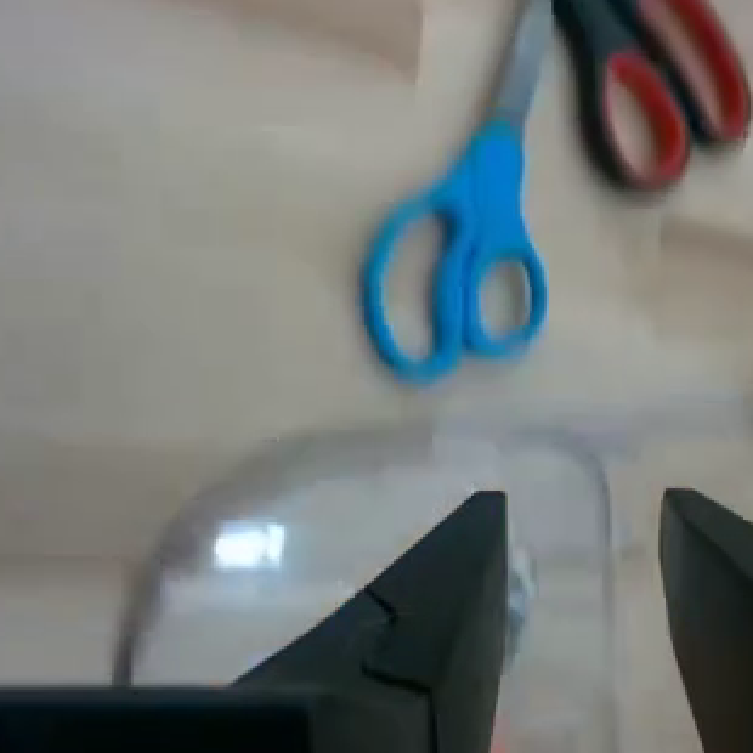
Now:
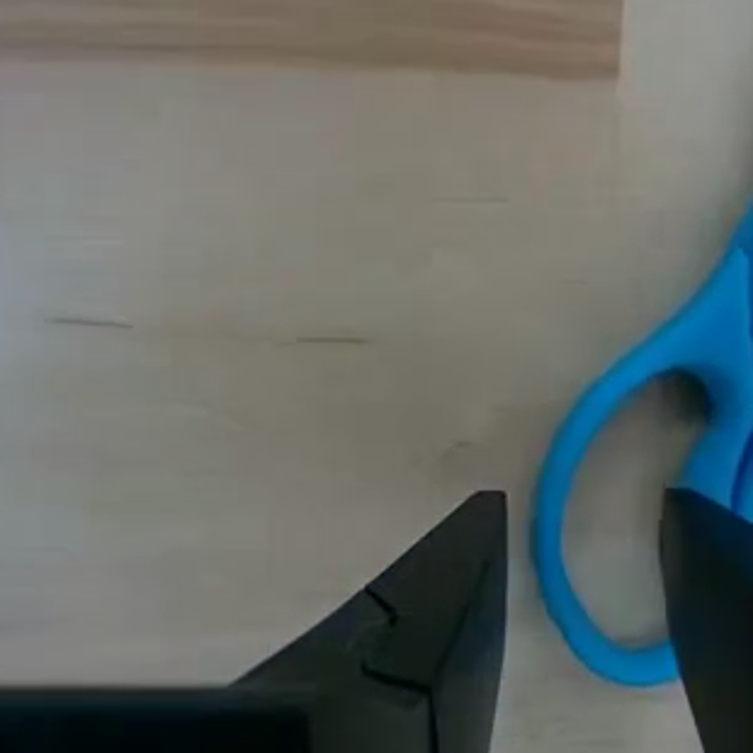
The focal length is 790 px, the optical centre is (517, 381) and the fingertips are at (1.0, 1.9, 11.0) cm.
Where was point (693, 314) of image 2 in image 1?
[447, 182]
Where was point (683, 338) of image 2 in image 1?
[442, 191]
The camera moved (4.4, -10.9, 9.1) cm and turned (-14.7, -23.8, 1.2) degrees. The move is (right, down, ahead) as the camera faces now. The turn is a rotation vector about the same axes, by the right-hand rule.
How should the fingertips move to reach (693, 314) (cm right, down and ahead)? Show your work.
In image 1: (447, 182)
Lens distortion: small
With the camera's turn undone = (447, 182) rotated by (14.7, 23.8, -1.2) degrees = (791, -77)
Parallax in y = -77 − 314 = -391 px
Pixels from centre = -77 − 381 = -458 px
Depth = (focal length × move down − pixels from centre × move ahead) ÷ parallax = (790 × (-10.9) − (-458) × 9.1) ÷ (-391) = (-8611 − (-4167.8)) ÷ (-391) = -4443.2 ÷ (-391) = 11.4 cm
Right of the camera = (x − centre x) × depth ÷ focal length = (693 − 517) × 11.4 ÷ 790 = 2.5 cm
Down from the camera = (y − centre y) × depth ÷ focal length = (314 − 381) × 11.4 ÷ 790 = -1.0 cm
From the fingertips = (right, down, depth) − fingertips = (2.5, -1.0, 11.4) − (1.0, 1.9, 11.0) = (1.5, -2.9, 0.4) cm
Would the fingertips close on that exact spot? no
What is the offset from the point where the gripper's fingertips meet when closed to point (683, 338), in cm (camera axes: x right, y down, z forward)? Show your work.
In image 1: (442, 191)
Lens distortion: small
With the camera's turn undone = (442, 191) rotated by (14.7, 23.8, -1.2) degrees = (784, -64)
Parallax in y = -64 − 338 = -402 px
Pixels from centre = -64 − 381 = -445 px
Depth = (focal length × move down − pixels from centre × move ahead) ÷ parallax = (790 × (-10.9) − (-445) × 9.1) ÷ (-402) = (-8611 − (-4049.5)) ÷ (-402) = -4561.5 ÷ (-402) = 11.3 cm
Right of the camera = (x − centre x) × depth ÷ focal length = (683 − 517) × 11.3 ÷ 790 = 2.4 cm
Down from the camera = (y − centre y) × depth ÷ focal length = (338 − 381) × 11.3 ÷ 790 = -0.6 cm
From the fingertips = (right, down, depth) − fingertips = (2.4, -0.6, 11.3) − (1.0, 1.9, 11.0) = (1.4, -2.5, 0.3) cm
Would the fingertips close on that exact spot? no
